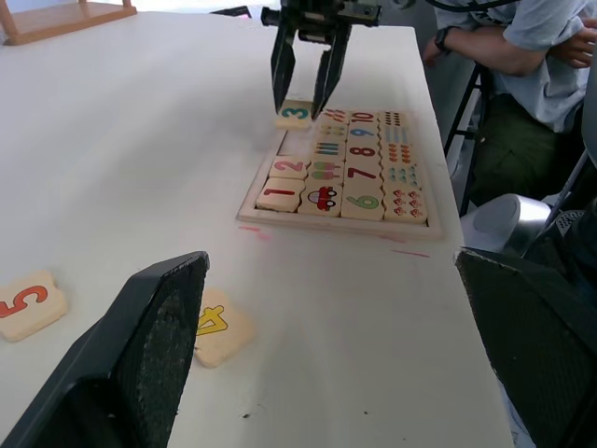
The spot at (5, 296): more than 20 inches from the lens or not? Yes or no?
No
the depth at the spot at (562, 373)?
2.5 inches
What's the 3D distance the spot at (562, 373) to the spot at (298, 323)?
4.9 inches
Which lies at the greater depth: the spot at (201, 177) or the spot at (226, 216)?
The spot at (201, 177)
